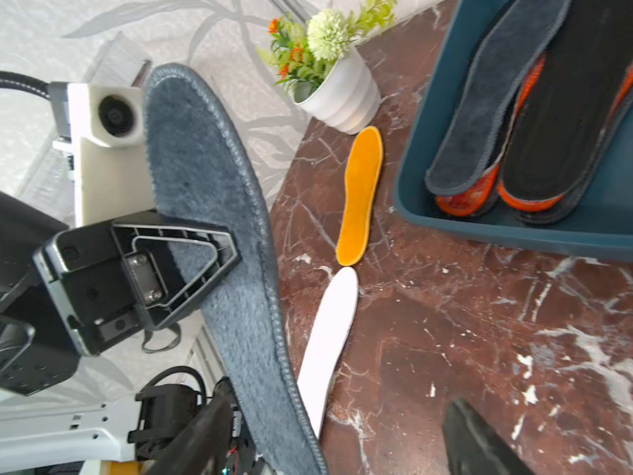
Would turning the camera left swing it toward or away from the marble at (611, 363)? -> away from
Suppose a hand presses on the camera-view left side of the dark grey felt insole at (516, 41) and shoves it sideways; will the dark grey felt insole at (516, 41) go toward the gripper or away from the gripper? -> away from the gripper
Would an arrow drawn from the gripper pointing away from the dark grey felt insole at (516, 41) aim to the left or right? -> left
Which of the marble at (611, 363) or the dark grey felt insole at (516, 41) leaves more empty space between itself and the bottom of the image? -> the dark grey felt insole
